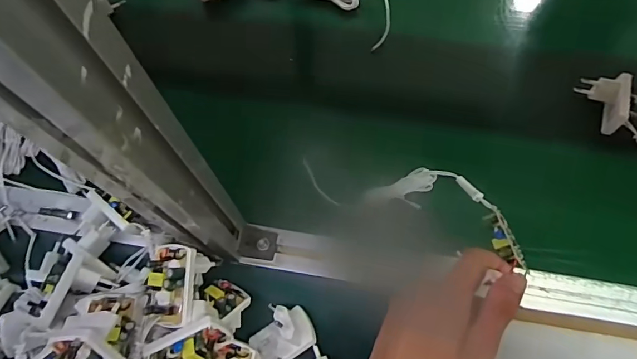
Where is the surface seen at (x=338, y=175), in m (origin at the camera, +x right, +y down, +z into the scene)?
(0.035, -0.007, 0.740)

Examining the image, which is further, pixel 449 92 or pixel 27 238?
pixel 449 92

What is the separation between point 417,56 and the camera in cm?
72.7

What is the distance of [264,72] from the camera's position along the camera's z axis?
0.625 m

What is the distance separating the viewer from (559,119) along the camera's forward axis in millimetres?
723

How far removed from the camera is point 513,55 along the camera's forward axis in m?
0.738

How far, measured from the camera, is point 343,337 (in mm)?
428

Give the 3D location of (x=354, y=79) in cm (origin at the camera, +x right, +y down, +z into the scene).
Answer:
(5.9, -16.5, 70.9)

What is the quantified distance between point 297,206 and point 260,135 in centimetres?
13.5

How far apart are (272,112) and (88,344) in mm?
425

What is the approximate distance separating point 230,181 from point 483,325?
416 millimetres

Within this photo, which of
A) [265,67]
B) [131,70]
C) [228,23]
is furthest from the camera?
[265,67]

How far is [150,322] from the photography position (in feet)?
1.133

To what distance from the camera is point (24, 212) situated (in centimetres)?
46.4

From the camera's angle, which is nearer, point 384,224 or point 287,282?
point 287,282

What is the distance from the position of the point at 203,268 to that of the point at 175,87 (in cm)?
26.6

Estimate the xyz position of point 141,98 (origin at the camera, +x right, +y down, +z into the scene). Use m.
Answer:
(-0.079, -0.036, 0.194)

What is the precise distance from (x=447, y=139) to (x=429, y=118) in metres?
0.053

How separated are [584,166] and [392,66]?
0.352 m

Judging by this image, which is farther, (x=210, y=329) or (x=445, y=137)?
(x=445, y=137)

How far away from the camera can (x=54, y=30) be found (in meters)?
0.136

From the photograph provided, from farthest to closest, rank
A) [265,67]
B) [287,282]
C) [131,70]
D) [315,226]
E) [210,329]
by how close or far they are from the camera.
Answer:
1. [315,226]
2. [265,67]
3. [287,282]
4. [210,329]
5. [131,70]

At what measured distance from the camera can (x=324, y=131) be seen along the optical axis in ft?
2.334
